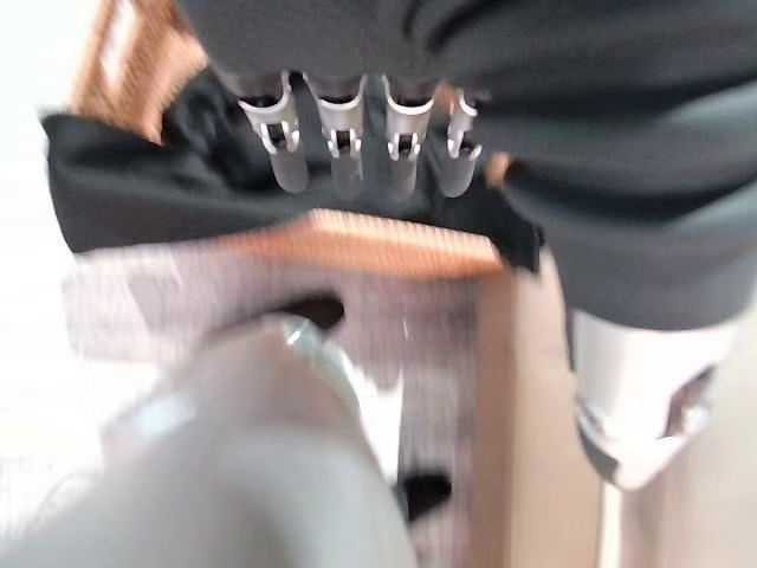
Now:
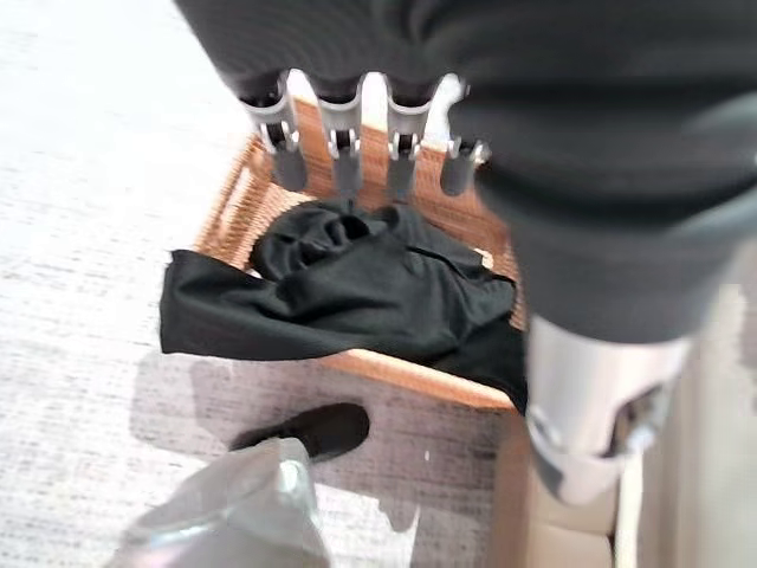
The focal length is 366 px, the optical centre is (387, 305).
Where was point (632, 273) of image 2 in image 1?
on the gripper
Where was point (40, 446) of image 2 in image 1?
out of view
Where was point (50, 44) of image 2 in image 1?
out of view
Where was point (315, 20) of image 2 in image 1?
on the gripper
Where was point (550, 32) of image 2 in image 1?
on the gripper
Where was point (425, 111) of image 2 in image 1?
on the gripper
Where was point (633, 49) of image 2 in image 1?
on the gripper
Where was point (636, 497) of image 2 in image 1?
hidden
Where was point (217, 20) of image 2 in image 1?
on the gripper
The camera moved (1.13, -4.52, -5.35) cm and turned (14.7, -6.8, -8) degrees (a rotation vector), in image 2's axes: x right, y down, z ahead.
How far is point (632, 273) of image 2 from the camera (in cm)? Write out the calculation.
Same point in image 1: it moves with the camera, so can't triangulate
Depth ≈ 7.1 cm
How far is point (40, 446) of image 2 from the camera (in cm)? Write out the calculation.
Same point in image 1: out of view, so can't triangulate
Depth ≈ 52.7 cm
